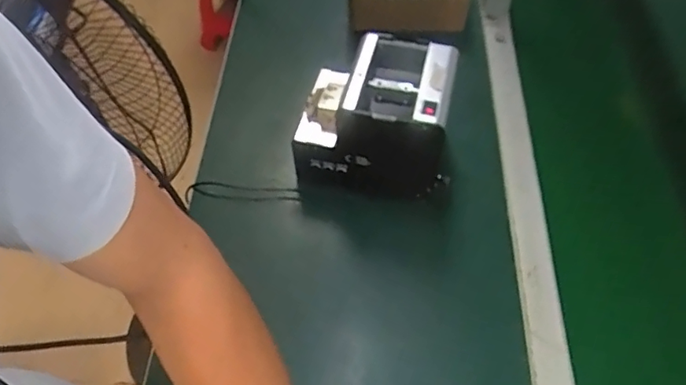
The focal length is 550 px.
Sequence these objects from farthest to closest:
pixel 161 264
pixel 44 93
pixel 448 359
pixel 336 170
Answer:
pixel 336 170 > pixel 448 359 > pixel 161 264 > pixel 44 93

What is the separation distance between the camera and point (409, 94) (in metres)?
0.619

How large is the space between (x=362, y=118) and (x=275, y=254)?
197 mm

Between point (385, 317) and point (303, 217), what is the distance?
15.9 centimetres

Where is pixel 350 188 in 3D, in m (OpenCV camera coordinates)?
(0.009, -0.004, 0.668)

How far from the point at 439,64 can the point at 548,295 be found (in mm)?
281

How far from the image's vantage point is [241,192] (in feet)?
2.264

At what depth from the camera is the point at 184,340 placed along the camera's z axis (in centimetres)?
35.4

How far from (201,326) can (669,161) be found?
130.1 centimetres

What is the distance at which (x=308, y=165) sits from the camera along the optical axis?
669mm

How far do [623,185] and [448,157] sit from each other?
0.983m

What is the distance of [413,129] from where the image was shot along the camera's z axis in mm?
570

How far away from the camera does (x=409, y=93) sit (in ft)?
2.023

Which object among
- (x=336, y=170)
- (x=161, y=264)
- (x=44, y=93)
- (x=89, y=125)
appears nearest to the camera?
(x=44, y=93)

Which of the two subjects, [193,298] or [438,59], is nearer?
[193,298]

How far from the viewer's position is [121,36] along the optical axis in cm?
49.7

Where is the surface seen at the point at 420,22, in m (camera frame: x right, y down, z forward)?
(0.113, -0.247, 0.804)

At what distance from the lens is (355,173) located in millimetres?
651

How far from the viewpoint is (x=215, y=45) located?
2063 millimetres

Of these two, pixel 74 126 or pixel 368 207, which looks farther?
pixel 368 207

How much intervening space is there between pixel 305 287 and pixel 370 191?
0.136 metres

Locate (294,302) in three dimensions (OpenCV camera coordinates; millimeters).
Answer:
(-56, 127, 635)
